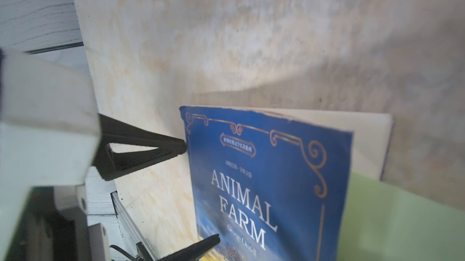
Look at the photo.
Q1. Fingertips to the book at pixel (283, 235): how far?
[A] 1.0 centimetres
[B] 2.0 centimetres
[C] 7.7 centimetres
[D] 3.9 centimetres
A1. [B] 2.0 centimetres

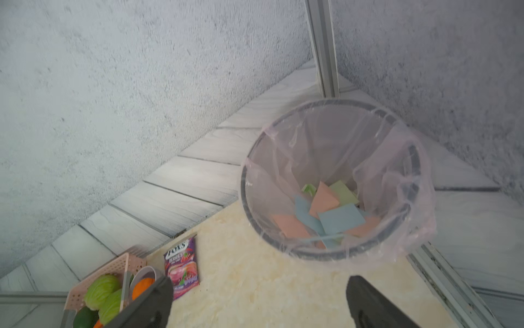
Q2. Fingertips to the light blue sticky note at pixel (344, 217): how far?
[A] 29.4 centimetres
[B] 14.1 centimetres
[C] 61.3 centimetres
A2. [A] 29.4 centimetres

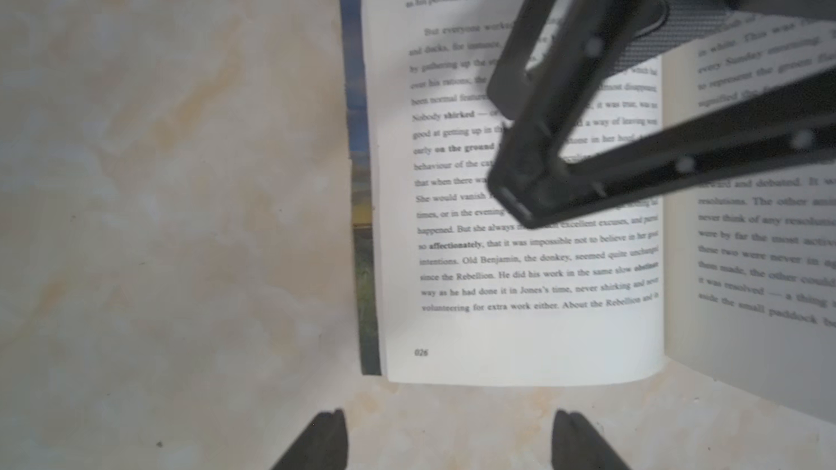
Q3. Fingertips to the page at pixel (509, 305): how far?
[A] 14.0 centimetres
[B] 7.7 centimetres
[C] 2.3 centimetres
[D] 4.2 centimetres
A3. [B] 7.7 centimetres

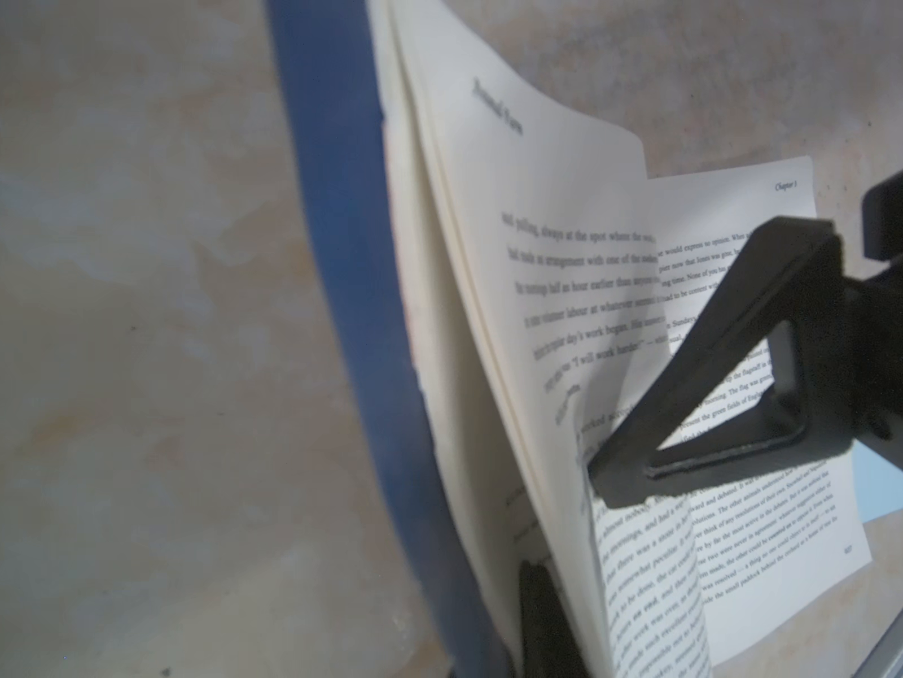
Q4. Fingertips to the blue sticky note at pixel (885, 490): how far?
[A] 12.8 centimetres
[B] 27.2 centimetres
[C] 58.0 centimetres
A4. [B] 27.2 centimetres

